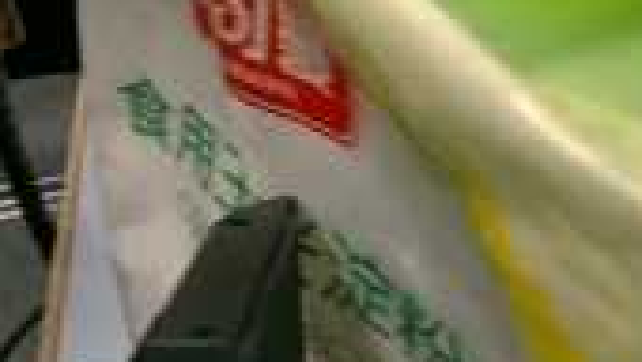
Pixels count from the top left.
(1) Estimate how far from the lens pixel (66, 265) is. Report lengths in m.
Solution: 0.337 metres.
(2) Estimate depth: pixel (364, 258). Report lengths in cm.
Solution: 11.0 centimetres.
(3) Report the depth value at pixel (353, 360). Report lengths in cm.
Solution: 12.1 centimetres.
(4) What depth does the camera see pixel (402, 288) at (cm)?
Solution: 11.0 centimetres.
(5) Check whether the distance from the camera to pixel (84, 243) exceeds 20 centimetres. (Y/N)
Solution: Y.
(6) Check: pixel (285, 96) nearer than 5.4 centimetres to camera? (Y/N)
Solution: N.
